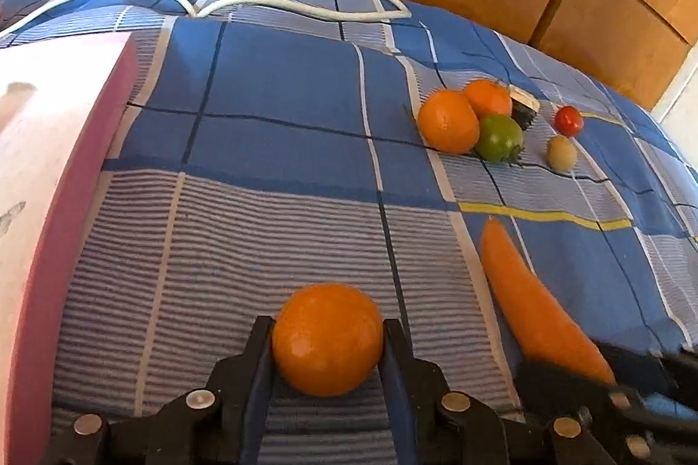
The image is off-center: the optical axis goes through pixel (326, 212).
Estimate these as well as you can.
Using the camera axes x right, y down, z forward, what are the x, y, z coordinates of the long carrot in centimeters?
Answer:
(8.7, 4.1, 12.7)
